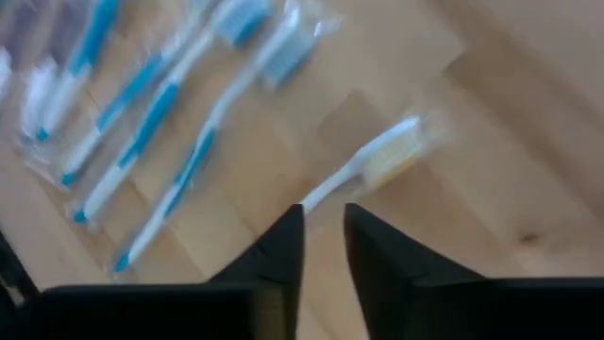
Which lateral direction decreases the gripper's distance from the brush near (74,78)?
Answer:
left
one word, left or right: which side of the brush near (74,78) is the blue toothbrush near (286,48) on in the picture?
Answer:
right
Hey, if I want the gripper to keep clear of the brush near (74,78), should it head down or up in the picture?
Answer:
down
